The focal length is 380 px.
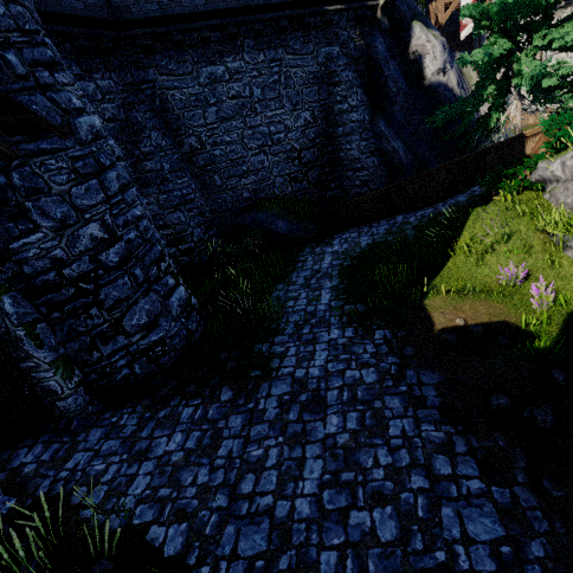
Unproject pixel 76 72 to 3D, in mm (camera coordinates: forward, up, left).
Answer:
(12042, 6247, 6123)

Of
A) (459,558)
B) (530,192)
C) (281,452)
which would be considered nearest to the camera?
(459,558)

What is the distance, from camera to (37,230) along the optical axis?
283 inches

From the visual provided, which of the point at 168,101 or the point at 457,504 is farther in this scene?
the point at 168,101

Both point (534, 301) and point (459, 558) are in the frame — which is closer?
point (459, 558)

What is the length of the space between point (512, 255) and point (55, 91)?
10.3 m

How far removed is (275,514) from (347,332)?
4.36m

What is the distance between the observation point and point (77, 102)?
26.3ft

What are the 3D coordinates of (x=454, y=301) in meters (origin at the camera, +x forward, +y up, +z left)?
(8.59, -0.36, -3.94)

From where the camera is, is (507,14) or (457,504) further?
(507,14)

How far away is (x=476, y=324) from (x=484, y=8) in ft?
37.4

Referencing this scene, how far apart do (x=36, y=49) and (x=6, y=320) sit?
16.3ft

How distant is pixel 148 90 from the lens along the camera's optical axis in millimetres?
14116

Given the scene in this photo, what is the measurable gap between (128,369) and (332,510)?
556cm

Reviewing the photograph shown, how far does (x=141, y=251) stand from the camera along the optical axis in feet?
29.4

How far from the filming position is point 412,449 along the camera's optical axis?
202 inches

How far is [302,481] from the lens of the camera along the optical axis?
5.17m

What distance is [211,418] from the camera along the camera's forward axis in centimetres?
689

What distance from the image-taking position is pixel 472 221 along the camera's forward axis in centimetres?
1041

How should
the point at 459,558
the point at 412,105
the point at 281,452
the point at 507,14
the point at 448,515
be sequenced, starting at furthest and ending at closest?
the point at 412,105 → the point at 507,14 → the point at 281,452 → the point at 448,515 → the point at 459,558

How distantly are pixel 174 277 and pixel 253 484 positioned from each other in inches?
247

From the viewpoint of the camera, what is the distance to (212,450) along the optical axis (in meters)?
6.20

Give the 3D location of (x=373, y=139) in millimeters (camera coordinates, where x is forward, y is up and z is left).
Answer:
(16564, 6342, -3828)
